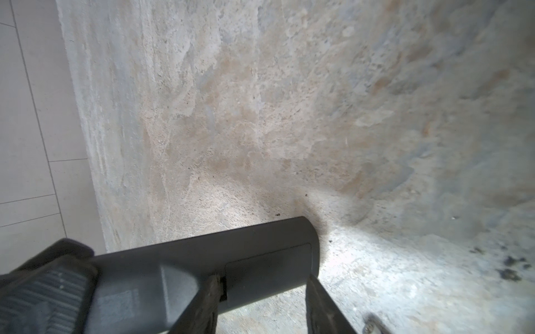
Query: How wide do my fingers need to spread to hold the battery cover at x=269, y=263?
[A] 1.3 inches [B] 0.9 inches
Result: B
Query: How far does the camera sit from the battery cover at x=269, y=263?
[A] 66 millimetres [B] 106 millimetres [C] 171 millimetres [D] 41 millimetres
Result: B
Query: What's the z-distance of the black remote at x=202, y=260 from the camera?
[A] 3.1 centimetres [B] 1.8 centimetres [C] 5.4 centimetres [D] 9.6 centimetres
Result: D
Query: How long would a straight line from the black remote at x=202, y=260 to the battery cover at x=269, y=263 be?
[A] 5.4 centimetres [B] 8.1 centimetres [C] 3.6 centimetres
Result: C
